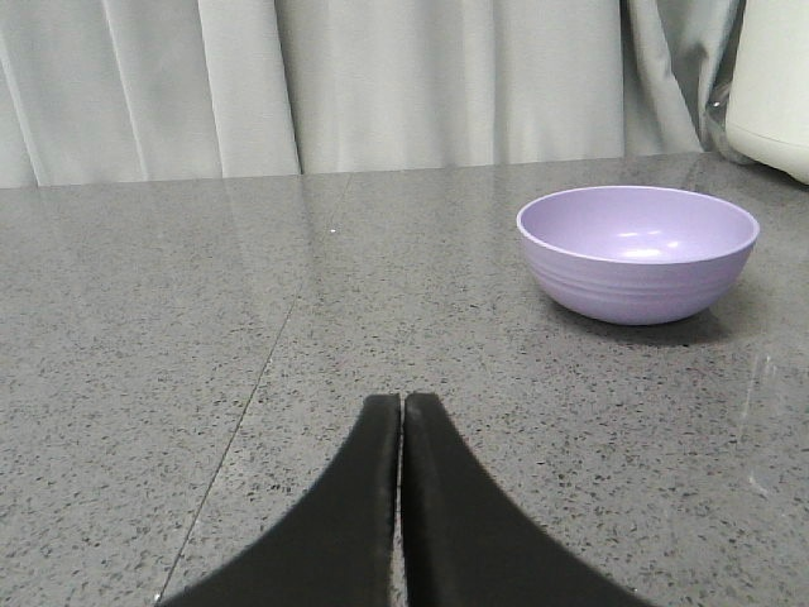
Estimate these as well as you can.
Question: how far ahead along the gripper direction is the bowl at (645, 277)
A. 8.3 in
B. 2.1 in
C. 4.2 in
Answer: A.

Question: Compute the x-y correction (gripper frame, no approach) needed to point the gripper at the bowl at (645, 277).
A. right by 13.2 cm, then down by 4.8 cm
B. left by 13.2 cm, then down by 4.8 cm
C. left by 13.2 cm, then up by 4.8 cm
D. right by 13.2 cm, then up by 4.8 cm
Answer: A.

